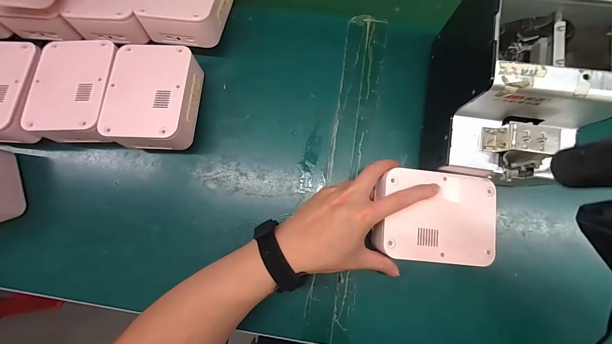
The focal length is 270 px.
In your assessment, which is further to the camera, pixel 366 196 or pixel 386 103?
pixel 386 103

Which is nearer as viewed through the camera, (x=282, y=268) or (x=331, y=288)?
(x=282, y=268)

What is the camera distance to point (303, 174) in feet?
1.178

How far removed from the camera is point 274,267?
258 mm

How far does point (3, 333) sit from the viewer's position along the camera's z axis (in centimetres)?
96.3

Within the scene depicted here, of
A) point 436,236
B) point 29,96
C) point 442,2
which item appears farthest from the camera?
point 442,2

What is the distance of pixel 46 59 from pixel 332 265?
431 millimetres

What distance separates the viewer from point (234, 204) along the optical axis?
36.0 cm

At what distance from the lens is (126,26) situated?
343 mm

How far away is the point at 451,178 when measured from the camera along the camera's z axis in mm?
299

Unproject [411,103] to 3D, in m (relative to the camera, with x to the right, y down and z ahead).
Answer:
(0.143, -0.094, 0.363)

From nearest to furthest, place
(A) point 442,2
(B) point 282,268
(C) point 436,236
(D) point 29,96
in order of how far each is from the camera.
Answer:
(B) point 282,268, (C) point 436,236, (D) point 29,96, (A) point 442,2

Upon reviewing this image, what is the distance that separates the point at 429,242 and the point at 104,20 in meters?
0.475

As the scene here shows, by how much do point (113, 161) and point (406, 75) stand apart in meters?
0.425

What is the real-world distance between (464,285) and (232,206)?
32.0 centimetres

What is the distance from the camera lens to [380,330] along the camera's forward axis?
0.332 meters

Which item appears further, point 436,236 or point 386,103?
point 386,103

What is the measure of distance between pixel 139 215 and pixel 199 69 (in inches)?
8.53

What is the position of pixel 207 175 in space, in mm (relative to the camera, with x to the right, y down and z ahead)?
(-134, 4, 363)

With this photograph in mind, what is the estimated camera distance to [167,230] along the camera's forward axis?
36.8cm

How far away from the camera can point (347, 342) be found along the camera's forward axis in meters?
0.329

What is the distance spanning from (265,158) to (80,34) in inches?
12.09

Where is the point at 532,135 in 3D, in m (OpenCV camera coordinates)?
(0.212, -0.034, 0.250)
